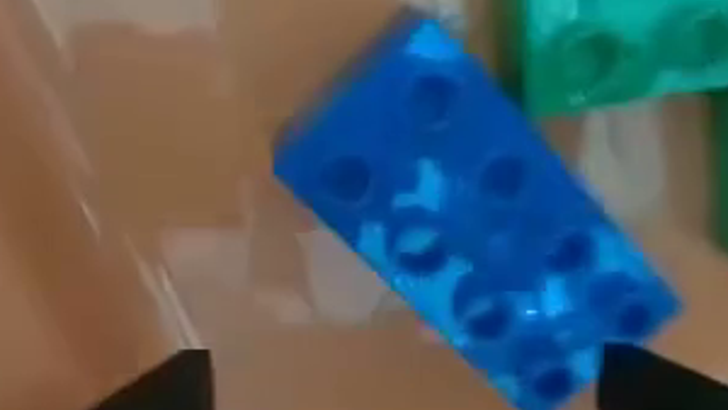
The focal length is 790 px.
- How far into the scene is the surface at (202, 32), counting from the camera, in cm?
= 12.5
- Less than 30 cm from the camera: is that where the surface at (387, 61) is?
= yes
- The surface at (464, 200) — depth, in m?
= 0.127
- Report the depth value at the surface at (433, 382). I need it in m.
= 0.151
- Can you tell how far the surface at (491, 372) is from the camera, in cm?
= 13.6
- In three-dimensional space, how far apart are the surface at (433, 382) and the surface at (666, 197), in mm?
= 55
